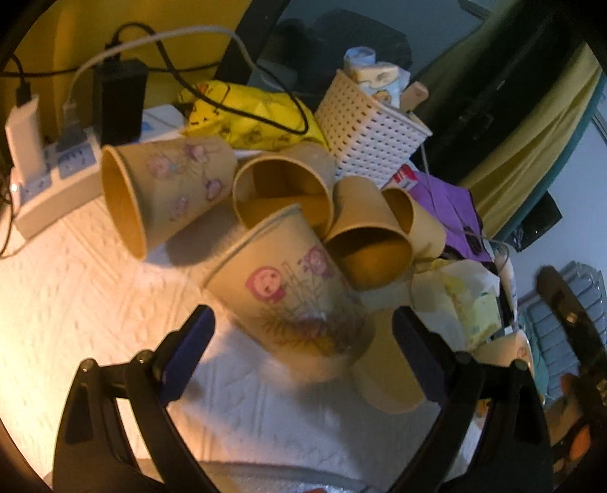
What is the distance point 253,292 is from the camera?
0.327 ft

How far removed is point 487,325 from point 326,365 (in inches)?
7.71

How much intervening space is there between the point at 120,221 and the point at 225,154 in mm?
88

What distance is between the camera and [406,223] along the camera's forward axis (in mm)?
183

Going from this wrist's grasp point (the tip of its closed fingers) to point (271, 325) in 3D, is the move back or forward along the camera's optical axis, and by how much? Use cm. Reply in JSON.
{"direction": "back", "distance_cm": 2.9}

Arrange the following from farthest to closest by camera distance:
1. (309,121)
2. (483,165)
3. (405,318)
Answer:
(483,165) > (309,121) > (405,318)

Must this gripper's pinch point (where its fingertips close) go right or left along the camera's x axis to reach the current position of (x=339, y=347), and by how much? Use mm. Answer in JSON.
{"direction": "right", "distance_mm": 18}

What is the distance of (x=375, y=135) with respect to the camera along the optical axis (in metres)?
0.198

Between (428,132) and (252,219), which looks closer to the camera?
(252,219)

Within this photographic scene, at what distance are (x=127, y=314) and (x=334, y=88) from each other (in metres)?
0.274

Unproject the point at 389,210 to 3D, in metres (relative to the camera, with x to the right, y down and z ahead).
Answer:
(0.067, -0.027, 0.168)

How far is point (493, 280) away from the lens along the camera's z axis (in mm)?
181

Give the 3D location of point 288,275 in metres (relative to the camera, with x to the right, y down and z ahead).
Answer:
(-0.006, 0.013, 0.102)

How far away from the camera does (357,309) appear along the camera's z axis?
0.376 ft

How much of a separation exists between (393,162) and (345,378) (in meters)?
0.224

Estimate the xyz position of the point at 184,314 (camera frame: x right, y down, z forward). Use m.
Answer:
(-0.071, 0.042, 0.124)

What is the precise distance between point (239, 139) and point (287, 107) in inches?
2.39

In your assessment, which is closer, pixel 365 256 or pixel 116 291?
pixel 116 291

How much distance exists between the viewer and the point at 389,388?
0.396 ft

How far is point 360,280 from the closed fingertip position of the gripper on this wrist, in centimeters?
8.2

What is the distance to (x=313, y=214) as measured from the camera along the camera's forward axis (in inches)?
6.85

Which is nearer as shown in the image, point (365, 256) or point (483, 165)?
point (365, 256)

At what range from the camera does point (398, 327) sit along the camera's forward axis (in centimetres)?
10.2

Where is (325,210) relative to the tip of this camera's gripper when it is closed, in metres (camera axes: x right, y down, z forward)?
(0.017, -0.059, 0.032)

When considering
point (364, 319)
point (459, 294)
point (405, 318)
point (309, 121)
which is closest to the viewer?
point (405, 318)

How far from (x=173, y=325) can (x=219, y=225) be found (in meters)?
0.083

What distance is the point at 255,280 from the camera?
0.324 ft
